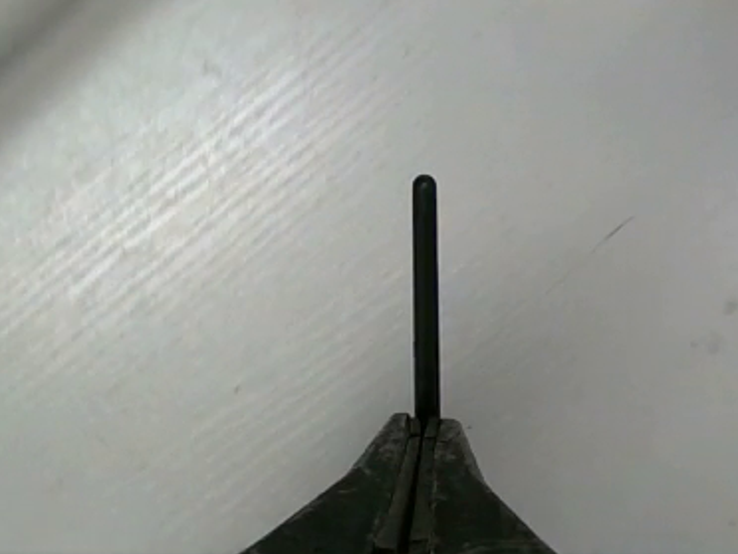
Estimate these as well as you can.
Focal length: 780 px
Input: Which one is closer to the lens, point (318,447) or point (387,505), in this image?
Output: point (387,505)
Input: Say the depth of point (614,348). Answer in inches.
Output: 10.5 in
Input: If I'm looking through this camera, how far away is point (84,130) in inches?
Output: 9.9 in
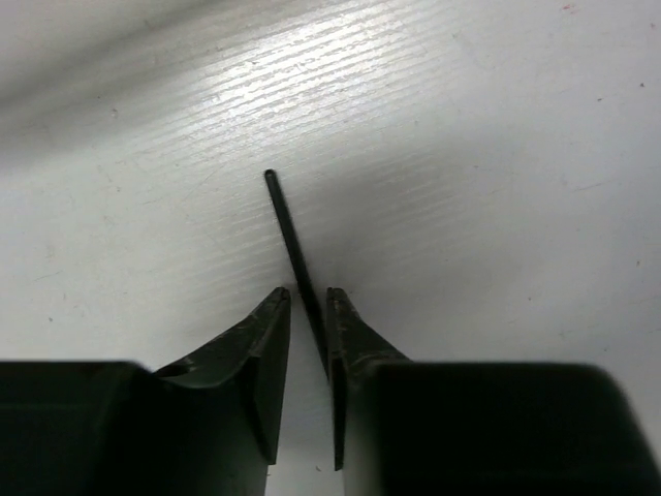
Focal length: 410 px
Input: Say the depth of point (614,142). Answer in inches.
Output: 5.4 in
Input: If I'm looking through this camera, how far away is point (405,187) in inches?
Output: 5.5 in
